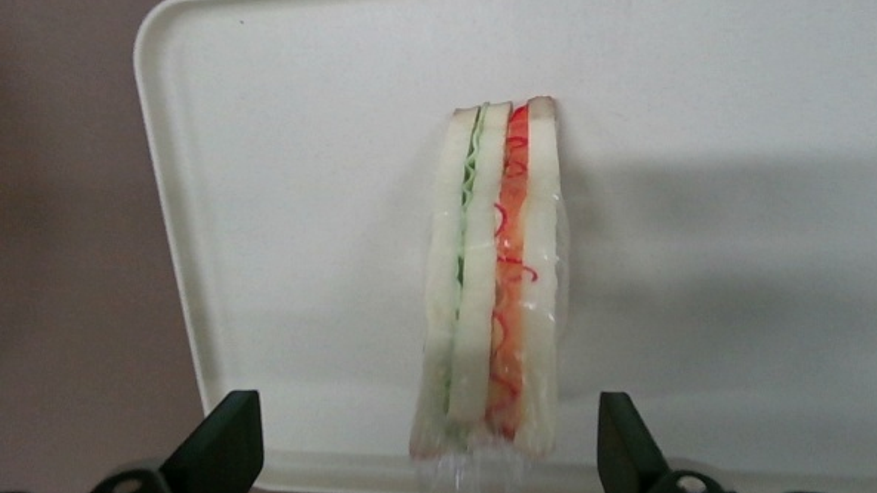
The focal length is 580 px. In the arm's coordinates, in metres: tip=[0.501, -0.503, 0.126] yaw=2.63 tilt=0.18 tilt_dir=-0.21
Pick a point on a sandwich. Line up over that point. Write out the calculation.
Sandwich: at (497, 282)
Going straight down, the gripper lands at: (456, 350)
Offset right in the picture ~ 0.013 m
Offset up in the picture ~ 0.021 m
Picture right, in the arm's axes = (cos(yaw), sin(yaw)) = (cos(2.63), sin(2.63)) = (-0.872, 0.490)
Picture up, in the arm's axes = (-sin(yaw), cos(yaw)) = (-0.490, -0.872)
Move = offset right * picture right + offset up * picture up = 0.013 * (-0.872, 0.490) + 0.021 * (-0.490, -0.872) = (-0.022, -0.012) m
Goal = tip + move = (0.501, -0.503) + (-0.022, -0.012) = (0.479, -0.515) m
Length of the move = sqrt((-0.022)**2 + (-0.012)**2) = 0.025 m
Lined up to begin with (within 0.02 m)? 0.025 >= 0.02, so no
